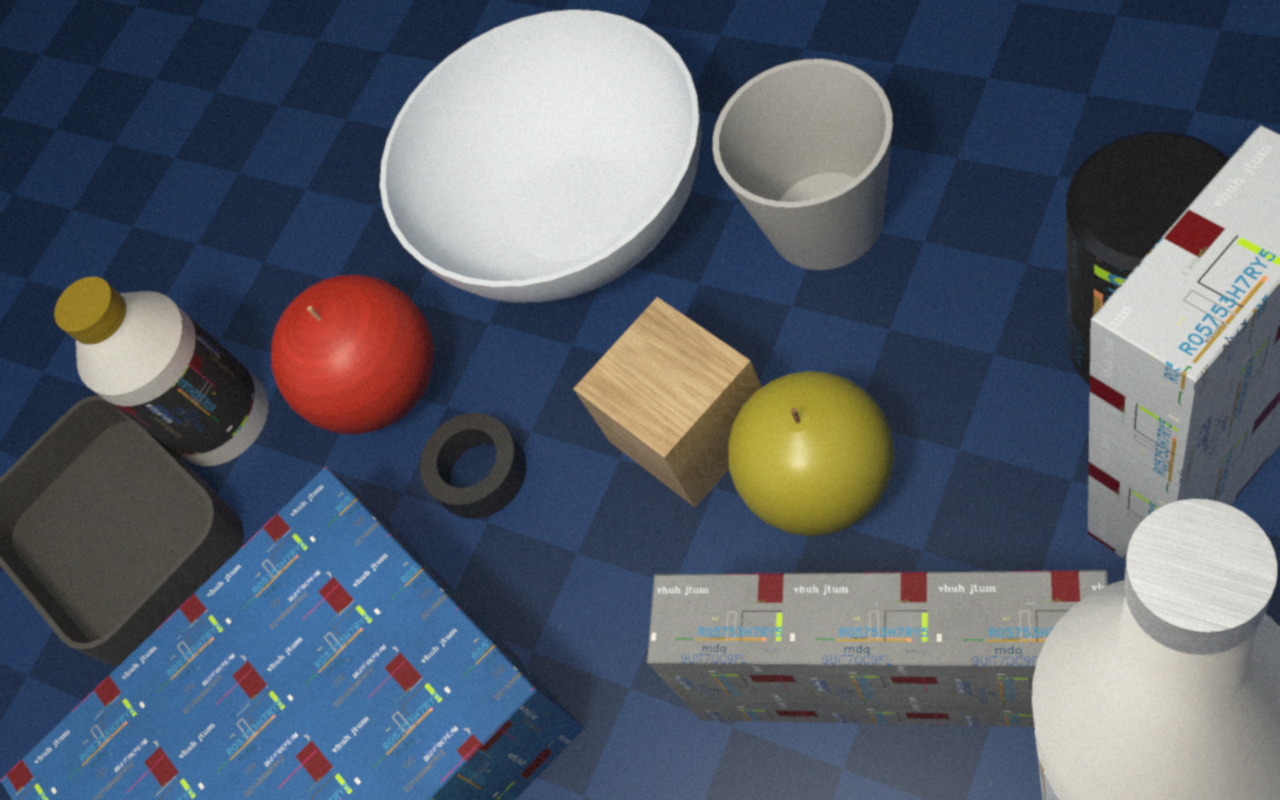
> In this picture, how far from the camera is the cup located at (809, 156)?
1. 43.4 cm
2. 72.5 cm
2
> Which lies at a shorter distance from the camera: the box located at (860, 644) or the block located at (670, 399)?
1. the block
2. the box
2
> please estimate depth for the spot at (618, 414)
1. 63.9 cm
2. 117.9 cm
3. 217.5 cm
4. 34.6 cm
1
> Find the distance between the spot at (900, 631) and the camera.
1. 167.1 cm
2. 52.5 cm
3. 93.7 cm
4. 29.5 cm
2
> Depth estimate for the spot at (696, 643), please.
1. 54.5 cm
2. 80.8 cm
1
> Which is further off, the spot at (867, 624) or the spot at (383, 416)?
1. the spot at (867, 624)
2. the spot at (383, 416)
2
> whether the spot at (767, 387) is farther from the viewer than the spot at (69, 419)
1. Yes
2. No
2
